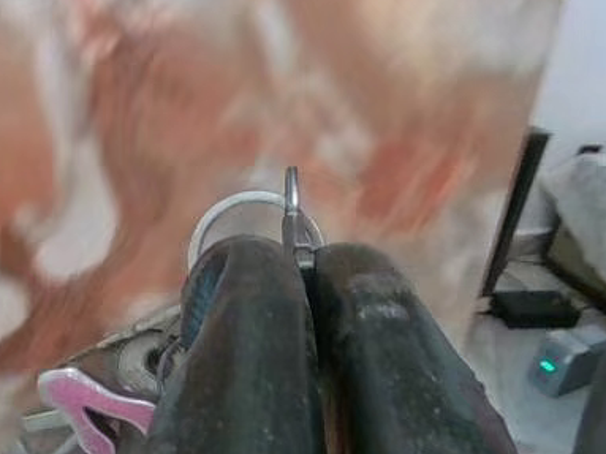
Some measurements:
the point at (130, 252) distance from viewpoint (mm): 171
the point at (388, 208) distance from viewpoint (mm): 206
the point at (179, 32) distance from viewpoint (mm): 153
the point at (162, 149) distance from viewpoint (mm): 164
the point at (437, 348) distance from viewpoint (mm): 67
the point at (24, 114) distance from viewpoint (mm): 144
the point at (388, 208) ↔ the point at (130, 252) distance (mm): 83
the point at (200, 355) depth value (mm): 63
